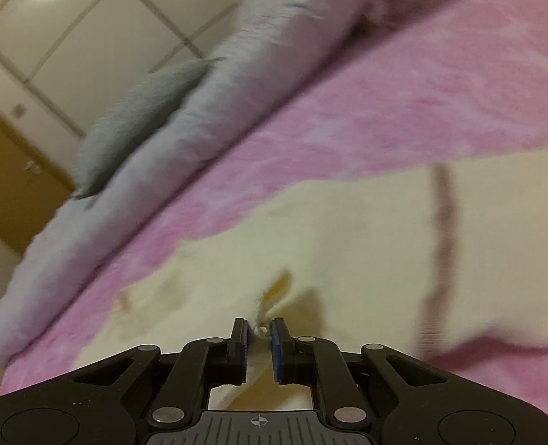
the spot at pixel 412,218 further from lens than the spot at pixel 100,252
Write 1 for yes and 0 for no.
0
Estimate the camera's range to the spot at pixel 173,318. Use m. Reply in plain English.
The distance from the camera to the spot at pixel 173,318 is 0.315 m.
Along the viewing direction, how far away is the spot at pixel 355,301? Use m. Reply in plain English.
The spot at pixel 355,301 has a depth from the camera of 0.207 m.
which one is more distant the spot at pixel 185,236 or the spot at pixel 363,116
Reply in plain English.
Of the two, the spot at pixel 185,236 and the spot at pixel 363,116, the farther is the spot at pixel 185,236.
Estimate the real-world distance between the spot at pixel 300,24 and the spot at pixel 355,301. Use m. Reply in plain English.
A string stretched from the spot at pixel 300,24 to the spot at pixel 355,301 would measure 0.407 m.
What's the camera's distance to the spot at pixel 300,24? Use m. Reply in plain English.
The distance from the camera to the spot at pixel 300,24 is 0.398 m.
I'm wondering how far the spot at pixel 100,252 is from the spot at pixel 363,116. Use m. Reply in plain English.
A string stretched from the spot at pixel 363,116 to the spot at pixel 100,252 would measure 0.461 m.
